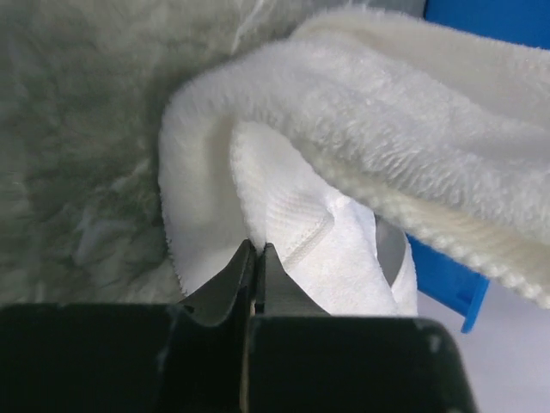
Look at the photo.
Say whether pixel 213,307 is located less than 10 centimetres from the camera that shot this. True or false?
True.

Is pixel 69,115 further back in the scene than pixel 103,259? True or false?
False.

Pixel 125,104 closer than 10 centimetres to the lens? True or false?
False.

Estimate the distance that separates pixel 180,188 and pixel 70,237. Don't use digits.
Four centimetres.

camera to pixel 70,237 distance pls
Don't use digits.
Twelve centimetres.

